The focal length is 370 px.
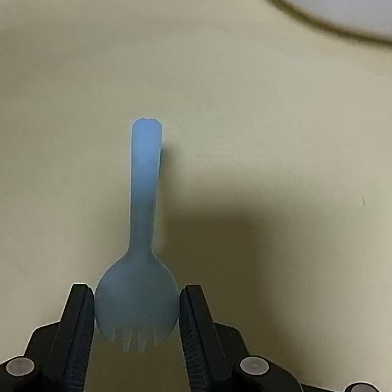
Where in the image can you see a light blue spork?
(143,225)

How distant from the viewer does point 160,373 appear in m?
0.164

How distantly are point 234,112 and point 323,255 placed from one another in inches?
4.63

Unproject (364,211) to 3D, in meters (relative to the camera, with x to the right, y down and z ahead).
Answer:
(0.110, 0.009, 0.224)

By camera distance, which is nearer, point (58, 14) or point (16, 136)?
point (16, 136)

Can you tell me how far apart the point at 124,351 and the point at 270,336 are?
7.4 centimetres

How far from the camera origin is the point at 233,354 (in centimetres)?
8.4

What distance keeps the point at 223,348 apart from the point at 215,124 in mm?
189

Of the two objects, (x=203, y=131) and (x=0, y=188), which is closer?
(x=0, y=188)

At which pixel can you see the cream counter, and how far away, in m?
(320, 275), 0.199 m

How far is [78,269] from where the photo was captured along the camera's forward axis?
19.0 cm

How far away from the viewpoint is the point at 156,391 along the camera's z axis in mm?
160

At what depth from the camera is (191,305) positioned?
10.5 centimetres

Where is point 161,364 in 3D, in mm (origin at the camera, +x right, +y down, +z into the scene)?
(-14, 82, 167)

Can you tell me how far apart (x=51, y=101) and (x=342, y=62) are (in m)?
0.256

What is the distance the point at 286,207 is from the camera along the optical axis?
0.726 ft

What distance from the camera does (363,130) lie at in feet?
0.866

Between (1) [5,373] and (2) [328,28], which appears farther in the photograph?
(2) [328,28]

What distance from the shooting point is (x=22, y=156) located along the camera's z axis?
0.749ft
